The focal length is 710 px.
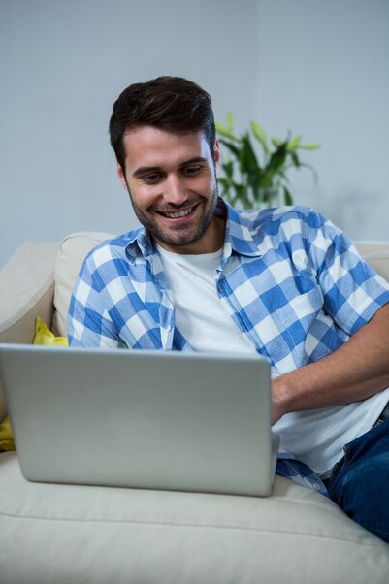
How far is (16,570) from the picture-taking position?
3.59 ft

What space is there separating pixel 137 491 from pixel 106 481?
55 millimetres

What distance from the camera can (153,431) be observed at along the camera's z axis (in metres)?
1.01

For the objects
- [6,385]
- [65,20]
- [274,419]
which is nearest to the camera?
[6,385]

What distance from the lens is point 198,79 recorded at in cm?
313

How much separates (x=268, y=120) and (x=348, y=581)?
2500mm

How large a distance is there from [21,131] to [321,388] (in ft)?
6.97

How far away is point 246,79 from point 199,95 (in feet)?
6.13

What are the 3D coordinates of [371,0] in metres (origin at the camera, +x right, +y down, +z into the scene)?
(0.73, -1.21, 2.96)

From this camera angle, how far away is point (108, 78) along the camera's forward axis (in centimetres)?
303

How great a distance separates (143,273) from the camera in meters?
1.46

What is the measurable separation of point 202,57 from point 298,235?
1.90 meters

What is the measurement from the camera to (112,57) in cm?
303

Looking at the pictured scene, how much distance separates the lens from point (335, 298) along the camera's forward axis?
1.44 metres

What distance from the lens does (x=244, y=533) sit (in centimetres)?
107

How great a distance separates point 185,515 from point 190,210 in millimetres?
613

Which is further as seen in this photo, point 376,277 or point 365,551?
point 376,277

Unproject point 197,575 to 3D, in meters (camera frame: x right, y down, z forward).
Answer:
(0.00, 0.42, 1.06)

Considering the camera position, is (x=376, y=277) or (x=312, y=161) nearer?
(x=376, y=277)

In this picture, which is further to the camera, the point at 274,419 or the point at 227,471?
the point at 274,419

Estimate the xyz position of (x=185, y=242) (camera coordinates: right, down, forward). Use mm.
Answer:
(-18, -101, 1443)

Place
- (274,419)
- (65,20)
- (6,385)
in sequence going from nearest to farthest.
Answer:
(6,385)
(274,419)
(65,20)

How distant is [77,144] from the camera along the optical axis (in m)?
3.05
